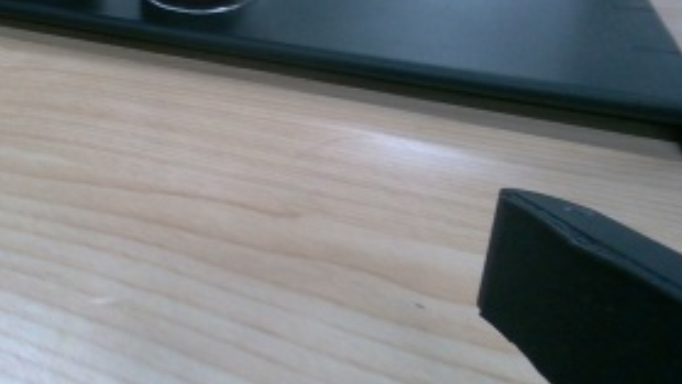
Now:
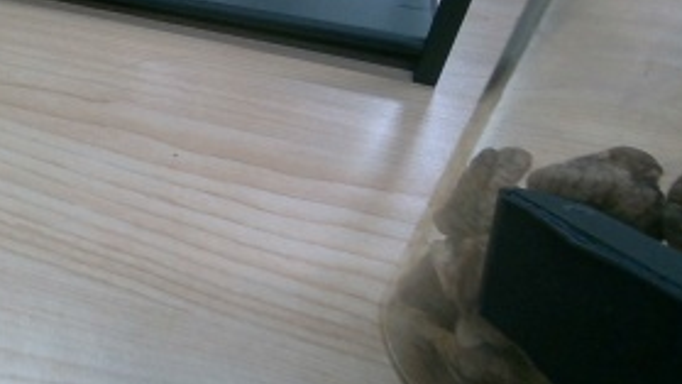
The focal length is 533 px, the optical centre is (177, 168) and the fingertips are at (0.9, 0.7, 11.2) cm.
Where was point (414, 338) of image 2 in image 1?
out of view
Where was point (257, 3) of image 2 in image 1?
[438, 53]
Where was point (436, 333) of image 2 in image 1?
out of view
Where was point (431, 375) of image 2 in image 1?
out of view
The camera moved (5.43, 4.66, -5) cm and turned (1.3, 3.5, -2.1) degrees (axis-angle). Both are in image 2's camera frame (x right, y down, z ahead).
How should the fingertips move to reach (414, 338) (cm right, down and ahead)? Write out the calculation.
In image 1: out of view, so can't triangulate
Depth by eye ≈ 12.6 cm
Right of the camera = (x - centre x) × depth / focal length = (414 - 177) × 12.6 / 533 = 5.6 cm
Down from the camera = (y - centre y) × depth / focal length = (338 - 168) × 12.6 / 533 = 4.0 cm
From the fingertips = (right, down, depth) - fingertips = (5.6, 4.0, 12.6) - (0.9, 0.7, 11.2) = (4.7, 3.3, 1.4) cm
Between the fingers? no
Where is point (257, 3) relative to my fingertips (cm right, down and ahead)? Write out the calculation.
In image 1: (438, 53)
Lens distortion: small
With the camera's turn undone = (438, 53) rotated by (-1.3, -3.5, 2.1) degrees = (401, 77)
Disparity in x = 401 - 257 = 144 px
Pixels from centre = 401 - 177 = 224 px
Depth = (focal length × move right - pixels from centre × move ahead) / disparity = (533 × 5.43 - 224 × (-5)) / 144 = (2894.19 - (-1120)) / 144 = 4014.19 / 144 = 27.9 cm
Right of the camera = (x - centre x) × depth / focal length = (257 - 177) × 27.9 / 533 = 4.2 cm
Down from the camera = (y - centre y) × depth / focal length = (3 - 168) × 27.9 / 533 = -8.6 cm
From the fingertips = (right, down, depth) - fingertips = (4.2, -8.6, 27.9) - (0.9, 0.7, 11.2) = (3.3, -9.3, 16.7) cm
Between the fingers? no
